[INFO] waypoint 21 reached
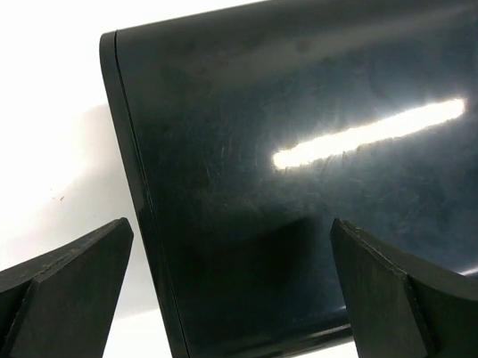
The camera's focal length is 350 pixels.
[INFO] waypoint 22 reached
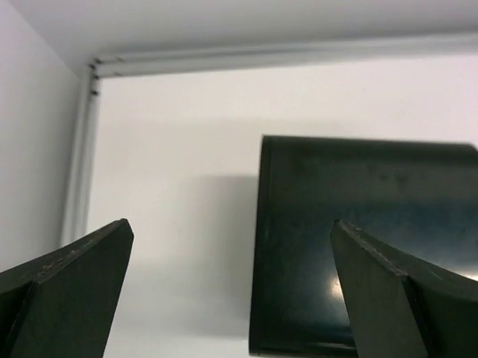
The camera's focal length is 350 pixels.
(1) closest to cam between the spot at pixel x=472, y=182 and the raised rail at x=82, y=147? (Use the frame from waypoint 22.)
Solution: the spot at pixel x=472, y=182
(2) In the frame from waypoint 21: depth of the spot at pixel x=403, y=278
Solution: roughly 0.084 m
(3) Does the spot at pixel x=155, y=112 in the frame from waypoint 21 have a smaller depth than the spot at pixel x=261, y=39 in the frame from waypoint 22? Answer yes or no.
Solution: yes
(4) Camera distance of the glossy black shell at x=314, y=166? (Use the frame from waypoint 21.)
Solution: roughly 0.168 m
